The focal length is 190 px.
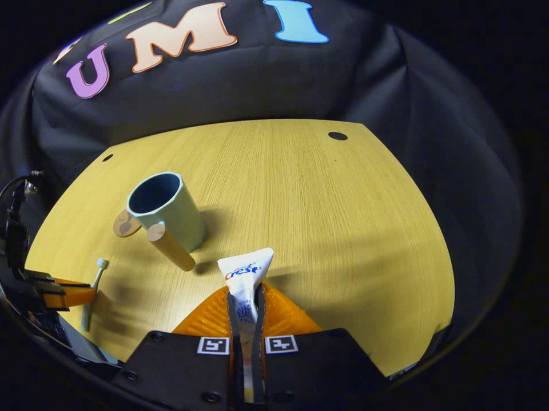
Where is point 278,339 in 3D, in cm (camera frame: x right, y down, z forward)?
(0.5, 7.4, 6.7)

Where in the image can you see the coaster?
[124, 224]

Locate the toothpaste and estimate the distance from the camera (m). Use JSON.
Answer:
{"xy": [243, 273], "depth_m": 0.136}

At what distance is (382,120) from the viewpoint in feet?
1.74

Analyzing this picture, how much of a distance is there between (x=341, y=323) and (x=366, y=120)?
69.8 centimetres

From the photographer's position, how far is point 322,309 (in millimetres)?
175

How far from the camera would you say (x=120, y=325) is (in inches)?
5.22

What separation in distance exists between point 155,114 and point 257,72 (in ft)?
1.38

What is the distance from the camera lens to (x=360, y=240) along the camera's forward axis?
0.23m

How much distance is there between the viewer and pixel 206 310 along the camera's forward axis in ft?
0.31

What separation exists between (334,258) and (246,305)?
0.473 feet

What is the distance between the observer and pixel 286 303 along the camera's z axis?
112mm

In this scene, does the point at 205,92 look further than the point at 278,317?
Yes

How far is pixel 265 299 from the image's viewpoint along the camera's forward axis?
0.12 metres

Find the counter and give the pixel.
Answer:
(317, 217)

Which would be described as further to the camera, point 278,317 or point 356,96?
point 356,96

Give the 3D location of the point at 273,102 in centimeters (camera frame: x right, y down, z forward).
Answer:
(1.0, -39.3, 52.6)

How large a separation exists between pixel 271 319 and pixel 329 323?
0.12m

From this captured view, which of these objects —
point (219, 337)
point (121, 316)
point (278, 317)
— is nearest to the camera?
point (219, 337)

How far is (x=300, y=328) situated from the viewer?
8.2 centimetres
